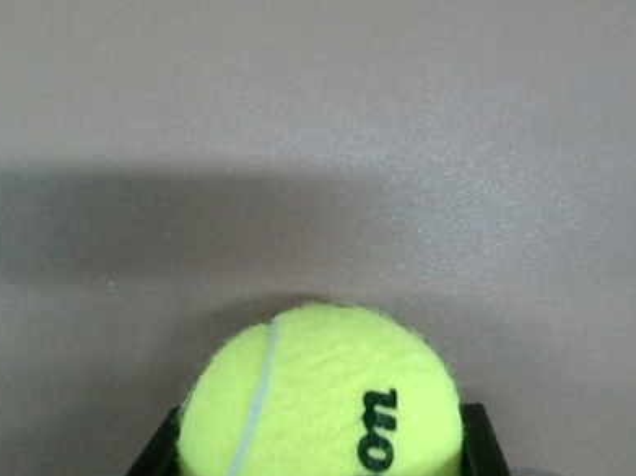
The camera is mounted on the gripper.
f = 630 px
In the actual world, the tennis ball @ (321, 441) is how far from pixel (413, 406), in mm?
About 20 mm, straight-line.

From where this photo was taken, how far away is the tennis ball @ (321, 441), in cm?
I'd say 12.3 cm.

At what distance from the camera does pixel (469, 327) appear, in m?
Close to 0.169 m.

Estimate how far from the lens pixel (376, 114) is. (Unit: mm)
It's roughly 167 mm from the lens.

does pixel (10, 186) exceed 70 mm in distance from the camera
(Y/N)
Y.

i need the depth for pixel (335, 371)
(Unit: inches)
Around 5.1 in.

